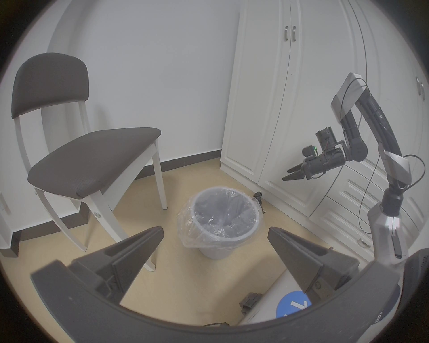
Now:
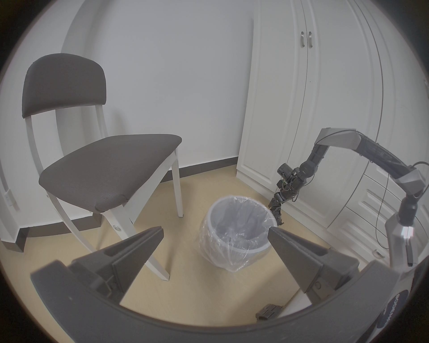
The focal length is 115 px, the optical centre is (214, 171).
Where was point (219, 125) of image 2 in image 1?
[202, 118]
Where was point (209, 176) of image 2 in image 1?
[194, 169]
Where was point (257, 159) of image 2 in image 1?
[239, 151]
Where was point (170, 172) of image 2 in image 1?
[152, 166]
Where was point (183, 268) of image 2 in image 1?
[168, 258]
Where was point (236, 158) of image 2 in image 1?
[219, 151]
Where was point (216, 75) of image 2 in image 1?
[200, 68]
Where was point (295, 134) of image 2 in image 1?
[275, 126]
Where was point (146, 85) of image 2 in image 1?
[128, 79]
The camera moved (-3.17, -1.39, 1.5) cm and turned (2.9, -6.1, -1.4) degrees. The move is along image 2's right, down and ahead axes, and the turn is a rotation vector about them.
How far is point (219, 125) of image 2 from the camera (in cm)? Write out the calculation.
Match in image 1: (202, 118)
Lens distortion: small
With the camera's turn undone = (202, 118) rotated by (-2.9, 6.1, 1.4) degrees = (216, 125)
Disparity in x = 216 − 219 = -3 px, too small to triangulate
Estimated depth ≈ 94.9 cm
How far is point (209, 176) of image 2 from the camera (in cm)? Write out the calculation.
Match in image 1: (194, 169)
Lens distortion: small
With the camera's turn undone = (194, 169) rotated by (-2.9, 6.1, 1.4) degrees = (206, 174)
Disparity in x = 206 − 209 = -3 px, too small to triangulate
Estimated depth ≈ 102.9 cm
